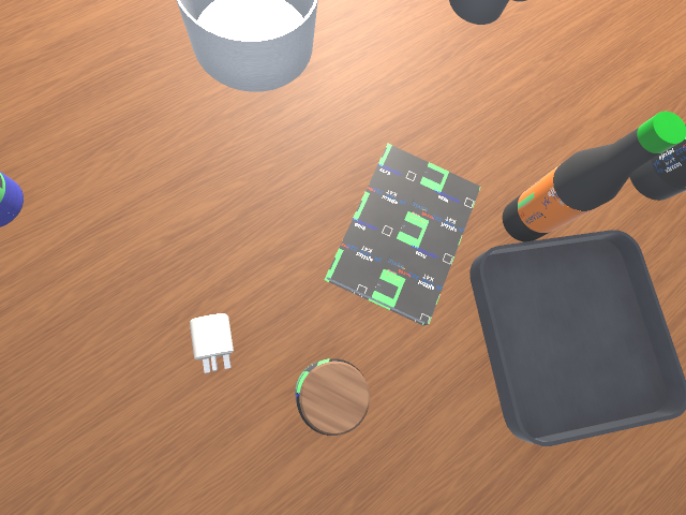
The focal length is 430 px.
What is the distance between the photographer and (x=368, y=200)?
1.749ft

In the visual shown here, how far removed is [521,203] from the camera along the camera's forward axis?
52.7 cm

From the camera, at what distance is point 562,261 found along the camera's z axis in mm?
565

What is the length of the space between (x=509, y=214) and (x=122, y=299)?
1.581ft

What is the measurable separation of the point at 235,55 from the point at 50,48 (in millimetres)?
258

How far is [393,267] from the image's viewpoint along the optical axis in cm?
51.5

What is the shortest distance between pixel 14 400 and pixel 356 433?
1.196 feet

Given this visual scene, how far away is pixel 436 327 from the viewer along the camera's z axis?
52.5cm

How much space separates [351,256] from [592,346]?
32.5cm

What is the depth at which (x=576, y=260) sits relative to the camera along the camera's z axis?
56.8cm

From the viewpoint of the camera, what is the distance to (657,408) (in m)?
0.530

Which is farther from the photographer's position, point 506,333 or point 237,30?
point 237,30

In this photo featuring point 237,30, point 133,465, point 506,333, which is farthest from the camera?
point 237,30

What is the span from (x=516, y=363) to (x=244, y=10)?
1.952 feet

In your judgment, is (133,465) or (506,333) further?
(506,333)

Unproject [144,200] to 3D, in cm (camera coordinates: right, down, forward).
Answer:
(-24.1, -7.0, 52.2)

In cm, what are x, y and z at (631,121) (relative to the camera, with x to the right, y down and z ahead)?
(43.1, -20.2, 64.1)

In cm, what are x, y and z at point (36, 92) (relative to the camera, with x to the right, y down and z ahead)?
(-38.4, -20.7, 54.0)

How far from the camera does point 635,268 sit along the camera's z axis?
0.561 m

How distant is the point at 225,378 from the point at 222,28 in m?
0.465

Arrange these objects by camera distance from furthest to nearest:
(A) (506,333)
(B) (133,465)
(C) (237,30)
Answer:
(C) (237,30) > (A) (506,333) > (B) (133,465)

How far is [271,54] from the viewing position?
0.513 meters
